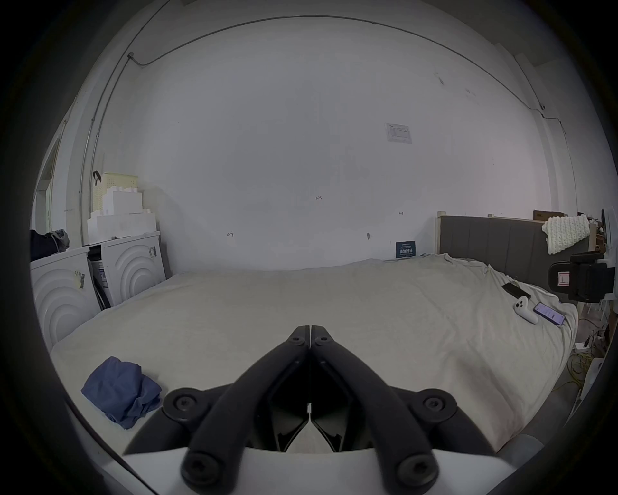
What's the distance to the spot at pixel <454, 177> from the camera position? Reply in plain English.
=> The spot at pixel <454, 177> has a depth from the camera of 118.4 centimetres.
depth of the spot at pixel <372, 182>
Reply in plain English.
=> The spot at pixel <372, 182> lies at roughly 119.0 centimetres from the camera.
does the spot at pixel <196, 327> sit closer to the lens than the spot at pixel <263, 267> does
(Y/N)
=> Y
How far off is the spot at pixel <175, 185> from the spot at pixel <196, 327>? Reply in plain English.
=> distance from the spot at pixel <196, 327> to the spot at pixel <175, 185> is roughly 121.4 centimetres
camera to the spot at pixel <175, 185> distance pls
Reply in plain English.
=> The distance from the camera to the spot at pixel <175, 185> is 114.7 centimetres.
